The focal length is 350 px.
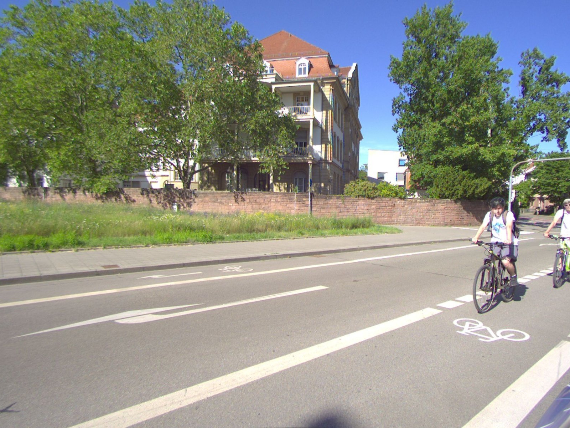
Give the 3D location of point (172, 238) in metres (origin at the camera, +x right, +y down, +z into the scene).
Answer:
(-3.85, 0.81, 12.24)

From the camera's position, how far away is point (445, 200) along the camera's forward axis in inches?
1179

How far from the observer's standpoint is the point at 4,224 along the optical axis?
10.7m

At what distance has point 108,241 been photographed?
11.2m

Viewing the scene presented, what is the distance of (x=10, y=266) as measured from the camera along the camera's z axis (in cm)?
792

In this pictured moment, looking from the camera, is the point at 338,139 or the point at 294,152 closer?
the point at 294,152

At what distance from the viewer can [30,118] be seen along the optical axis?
31864 mm

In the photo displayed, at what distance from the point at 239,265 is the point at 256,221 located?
7578mm

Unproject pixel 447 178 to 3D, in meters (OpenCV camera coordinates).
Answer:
(14.25, -2.97, 30.50)

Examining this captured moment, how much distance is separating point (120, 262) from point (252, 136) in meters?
21.2

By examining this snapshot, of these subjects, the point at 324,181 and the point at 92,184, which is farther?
the point at 324,181

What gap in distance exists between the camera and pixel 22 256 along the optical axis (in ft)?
29.7

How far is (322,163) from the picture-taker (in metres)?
40.6

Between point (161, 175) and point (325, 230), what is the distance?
61.8 meters

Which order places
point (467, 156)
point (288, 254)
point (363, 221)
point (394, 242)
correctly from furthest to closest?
1. point (467, 156)
2. point (363, 221)
3. point (394, 242)
4. point (288, 254)

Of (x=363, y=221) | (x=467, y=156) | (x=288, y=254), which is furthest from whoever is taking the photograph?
(x=467, y=156)

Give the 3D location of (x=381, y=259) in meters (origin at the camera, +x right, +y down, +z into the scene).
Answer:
(3.01, 1.35, 10.99)

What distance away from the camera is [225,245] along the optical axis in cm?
1235

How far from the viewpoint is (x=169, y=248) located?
36.8 ft

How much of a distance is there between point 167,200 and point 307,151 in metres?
17.2

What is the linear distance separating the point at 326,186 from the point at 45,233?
32.0 meters

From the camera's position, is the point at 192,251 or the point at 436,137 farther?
the point at 436,137

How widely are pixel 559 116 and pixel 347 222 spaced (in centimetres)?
2087
